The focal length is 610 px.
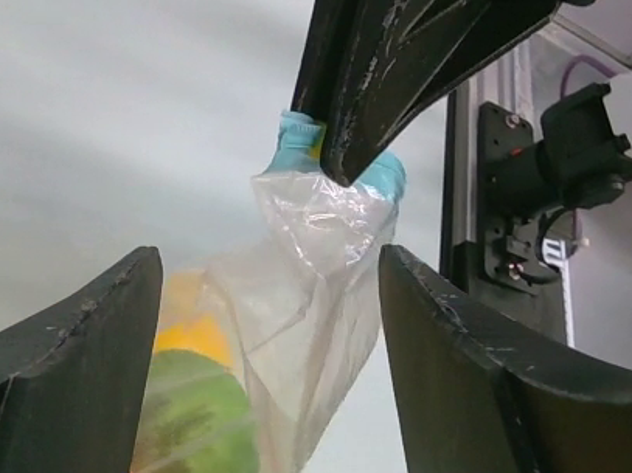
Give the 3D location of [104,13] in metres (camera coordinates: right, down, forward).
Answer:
(-0.164, -0.174, 0.450)

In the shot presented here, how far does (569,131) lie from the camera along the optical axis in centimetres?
51.0

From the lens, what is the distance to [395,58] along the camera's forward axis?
14.7cm

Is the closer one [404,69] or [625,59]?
[404,69]

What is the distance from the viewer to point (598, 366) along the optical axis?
84 mm

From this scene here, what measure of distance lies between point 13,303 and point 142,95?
0.587ft

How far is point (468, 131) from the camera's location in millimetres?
610

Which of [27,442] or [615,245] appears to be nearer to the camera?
[27,442]

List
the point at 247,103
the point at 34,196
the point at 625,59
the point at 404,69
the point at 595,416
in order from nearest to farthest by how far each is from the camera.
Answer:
the point at 595,416
the point at 404,69
the point at 34,196
the point at 247,103
the point at 625,59

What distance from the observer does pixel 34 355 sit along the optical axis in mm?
82

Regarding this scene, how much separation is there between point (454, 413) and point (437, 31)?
0.100 m

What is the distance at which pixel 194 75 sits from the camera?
1.560ft

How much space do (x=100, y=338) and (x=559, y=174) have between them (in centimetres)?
49.1

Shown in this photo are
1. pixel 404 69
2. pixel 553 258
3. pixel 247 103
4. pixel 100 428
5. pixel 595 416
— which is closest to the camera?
pixel 595 416

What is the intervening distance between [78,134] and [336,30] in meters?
0.316

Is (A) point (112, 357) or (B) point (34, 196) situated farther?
(B) point (34, 196)

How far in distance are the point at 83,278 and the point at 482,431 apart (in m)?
0.345

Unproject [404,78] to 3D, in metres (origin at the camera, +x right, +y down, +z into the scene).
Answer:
(0.022, -0.041, 0.154)

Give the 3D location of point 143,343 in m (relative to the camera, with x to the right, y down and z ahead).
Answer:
(-0.038, 0.023, 0.133)

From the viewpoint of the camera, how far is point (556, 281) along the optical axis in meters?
0.600

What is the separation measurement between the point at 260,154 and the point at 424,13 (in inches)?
13.55

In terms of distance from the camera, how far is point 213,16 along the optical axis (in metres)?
0.504

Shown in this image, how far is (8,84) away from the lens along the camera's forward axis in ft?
1.293
